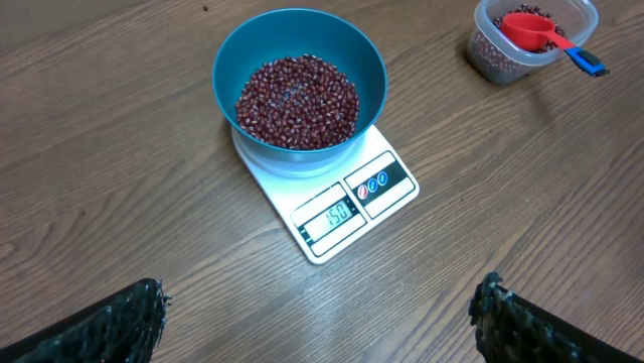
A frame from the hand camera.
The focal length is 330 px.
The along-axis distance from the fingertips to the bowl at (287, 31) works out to 13 inches.
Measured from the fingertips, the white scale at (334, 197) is 10 inches away.
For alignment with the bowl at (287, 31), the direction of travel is left.
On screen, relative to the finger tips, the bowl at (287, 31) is higher.
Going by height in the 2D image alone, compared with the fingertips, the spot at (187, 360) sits lower.
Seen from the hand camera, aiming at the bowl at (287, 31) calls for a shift up.
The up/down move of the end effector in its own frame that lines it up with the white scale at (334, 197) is 4 inches down.
